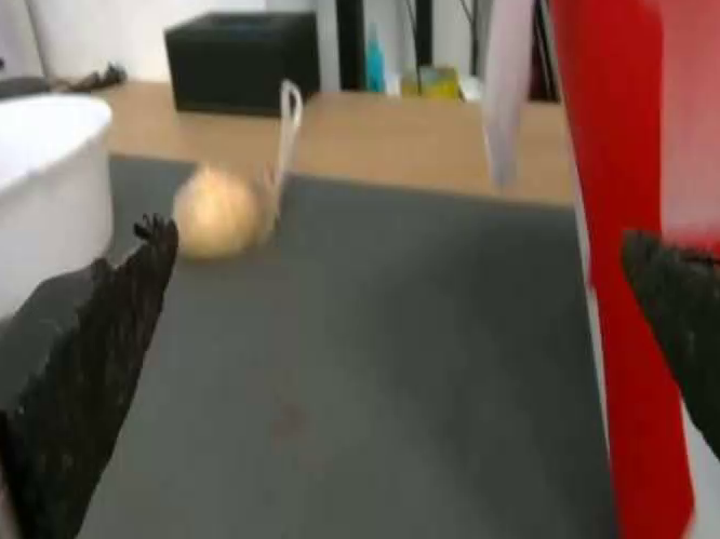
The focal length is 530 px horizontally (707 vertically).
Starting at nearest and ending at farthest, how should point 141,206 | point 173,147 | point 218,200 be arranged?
1. point 218,200
2. point 141,206
3. point 173,147

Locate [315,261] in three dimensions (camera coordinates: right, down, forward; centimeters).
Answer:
(-4.0, -0.5, 46.3)

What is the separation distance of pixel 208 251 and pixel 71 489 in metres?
0.395

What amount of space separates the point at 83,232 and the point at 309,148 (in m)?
0.286

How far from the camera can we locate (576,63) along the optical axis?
0.658 ft

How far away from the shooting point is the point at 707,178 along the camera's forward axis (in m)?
0.160

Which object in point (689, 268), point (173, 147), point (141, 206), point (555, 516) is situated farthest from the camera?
point (173, 147)

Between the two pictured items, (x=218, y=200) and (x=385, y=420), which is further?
(x=218, y=200)

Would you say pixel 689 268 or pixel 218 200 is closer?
pixel 689 268

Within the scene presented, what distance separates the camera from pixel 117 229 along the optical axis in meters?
0.539

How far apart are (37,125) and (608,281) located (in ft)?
1.913

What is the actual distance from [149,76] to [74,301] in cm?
99.7

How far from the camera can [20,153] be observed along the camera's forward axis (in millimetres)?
561

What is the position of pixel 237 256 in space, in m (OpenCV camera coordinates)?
(-0.112, -0.009, 0.478)

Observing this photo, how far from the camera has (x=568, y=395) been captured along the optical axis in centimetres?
33.0

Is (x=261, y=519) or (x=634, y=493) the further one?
(x=261, y=519)

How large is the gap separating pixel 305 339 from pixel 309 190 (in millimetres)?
205

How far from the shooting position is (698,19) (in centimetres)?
15.2

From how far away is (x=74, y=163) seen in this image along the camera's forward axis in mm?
429

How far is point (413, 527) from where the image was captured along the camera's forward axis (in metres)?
0.276

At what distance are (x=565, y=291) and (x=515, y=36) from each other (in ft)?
0.760

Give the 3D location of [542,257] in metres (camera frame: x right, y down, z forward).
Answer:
(0.153, -0.008, 0.442)

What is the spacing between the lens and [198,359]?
15.08 inches
